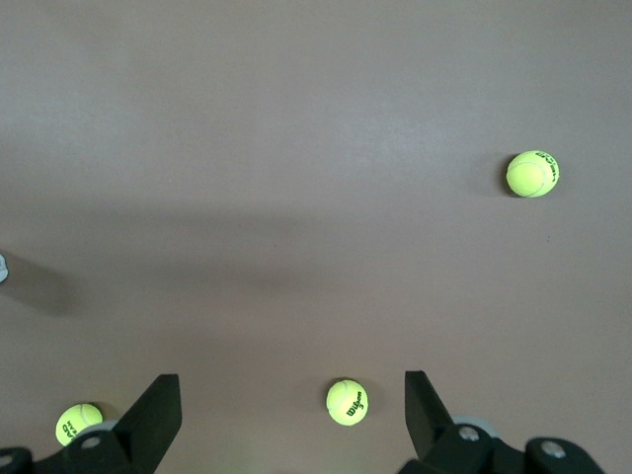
Looking at the spot at [259, 425] and the spot at [408, 171], the camera sits closer to the spot at [408, 171].
Measured point to point, the spot at [259, 425] and the spot at [472, 155] are 582 mm apart.
From the lens, the spot at [97, 163] is about 600 mm away.
The spot at [610, 325] appears at a camera distance of 622 mm.
